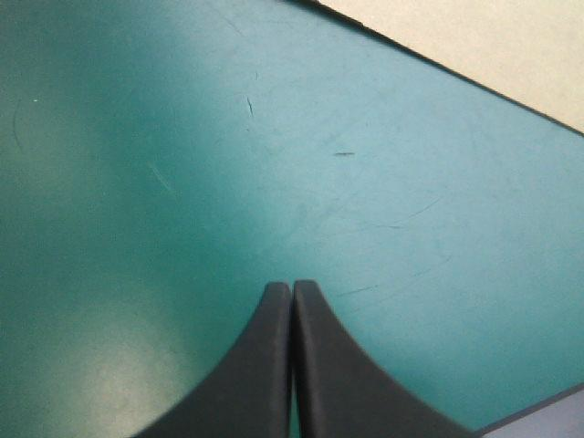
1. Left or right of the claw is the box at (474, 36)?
right
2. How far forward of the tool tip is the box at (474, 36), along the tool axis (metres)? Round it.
0.14 m
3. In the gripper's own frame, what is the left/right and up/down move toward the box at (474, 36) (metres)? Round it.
0.09 m right; 0.07 m up
